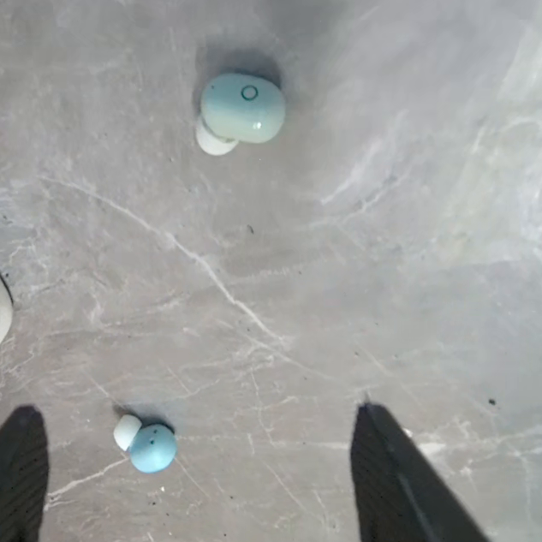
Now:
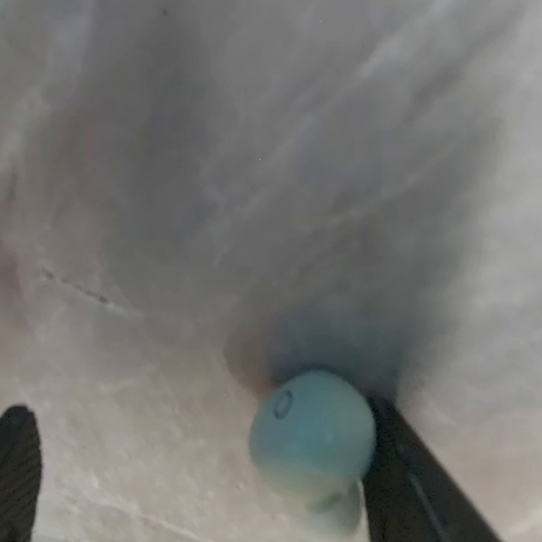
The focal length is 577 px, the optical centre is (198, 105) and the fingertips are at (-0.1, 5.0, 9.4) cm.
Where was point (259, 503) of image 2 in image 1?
[181, 177]
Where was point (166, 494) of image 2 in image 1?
[118, 173]
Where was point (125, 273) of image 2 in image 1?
out of view
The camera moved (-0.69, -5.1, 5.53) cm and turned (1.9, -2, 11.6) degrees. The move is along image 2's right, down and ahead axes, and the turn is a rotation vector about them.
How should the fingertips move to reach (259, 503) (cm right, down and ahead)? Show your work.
Same point in image 1: (181, 177)
Lens distortion: small
With the camera's turn undone = (181, 177) rotated by (-1.9, 2, -11.6) degrees = (218, 196)
Parallax in y = 196 − 503 = -307 px
Pixels from centre = 196 − 105 = 91 px
Depth = (focal length × move down − pixels from centre × move ahead) ÷ parallax = (577 × (-5.1) − 91 × 5.53) ÷ (-307) = (-2942.7 − 503.23) ÷ (-307) = -3445.93 ÷ (-307) = 11.2 cm
Right of the camera ≈ 1.2 cm
Down from the camera ≈ 7.3 cm
From the fingertips = (right, down, depth) − fingertips = (1.2, 7.3, 11.2) − (-0.1, 5.0, 9.4) = (1.3, 2.3, 1.8) cm
Between the fingers? no
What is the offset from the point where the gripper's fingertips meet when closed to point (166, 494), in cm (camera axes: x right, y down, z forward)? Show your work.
Same point in image 1: (118, 173)
Lens distortion: small
With the camera's turn undone = (118, 173) rotated by (-1.9, 2, -11.6) degrees = (155, 205)
Parallax in y = 205 − 494 = -289 px
Pixels from centre = 205 − 105 = 100 px
Depth = (focal length × move down − pixels from centre × move ahead) ÷ parallax = (577 × (-5.1) − 100 × 5.53) ÷ (-289) = (-2942.7 − 553) ÷ (-289) = -3495.7 ÷ (-289) = 12.1 cm
Right of the camera ≈ -0.7 cm
Down from the camera ≈ 7.7 cm
From the fingertips = (right, down, depth) − fingertips = (-0.7, 7.7, 12.1) − (-0.1, 5.0, 9.4) = (-0.6, 2.7, 2.7) cm
Between the fingers? no
